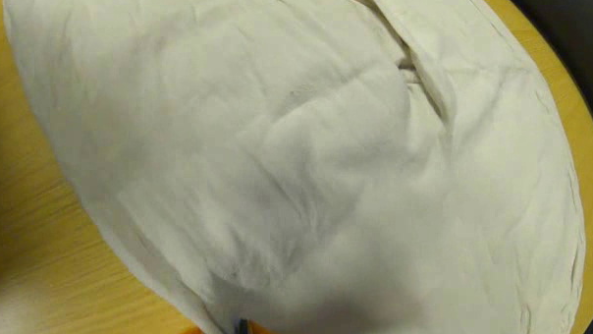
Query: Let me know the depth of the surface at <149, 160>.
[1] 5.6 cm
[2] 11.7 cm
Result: 2
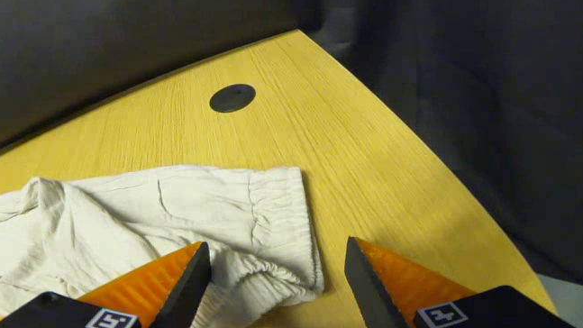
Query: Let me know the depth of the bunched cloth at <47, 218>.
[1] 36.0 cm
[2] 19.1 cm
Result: 2
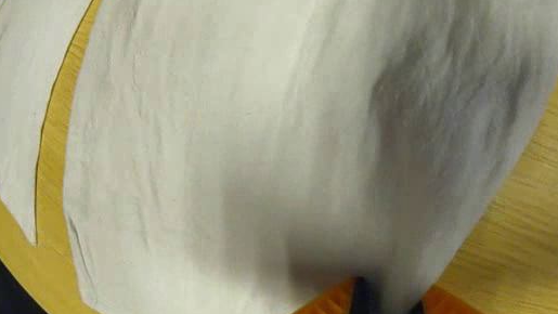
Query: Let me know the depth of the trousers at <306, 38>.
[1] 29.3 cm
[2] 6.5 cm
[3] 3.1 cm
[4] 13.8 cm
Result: 4
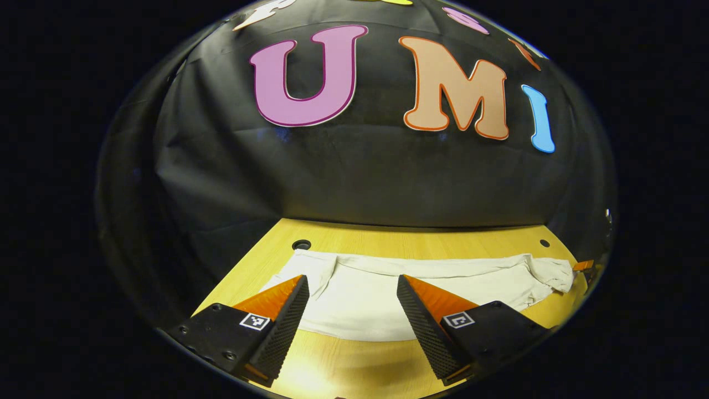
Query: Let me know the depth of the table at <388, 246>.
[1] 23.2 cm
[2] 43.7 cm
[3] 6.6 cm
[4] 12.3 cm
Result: 2
